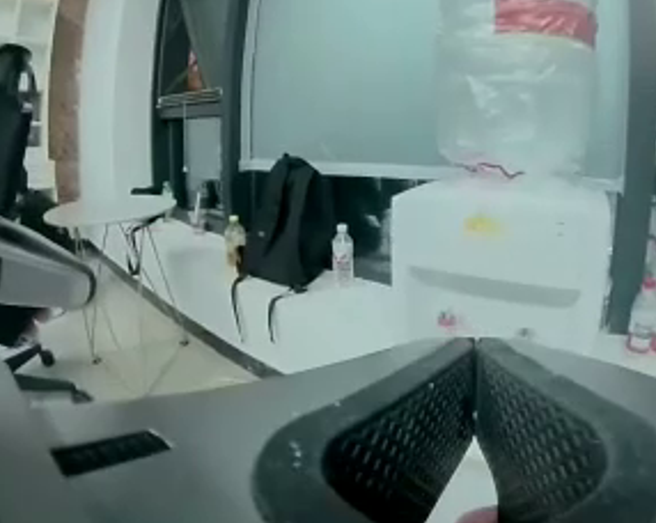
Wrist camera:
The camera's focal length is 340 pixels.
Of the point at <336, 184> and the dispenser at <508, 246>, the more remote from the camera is the point at <336, 184>.
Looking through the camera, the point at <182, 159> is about 7.6 feet away.
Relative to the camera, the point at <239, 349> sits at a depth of 5.0 feet.
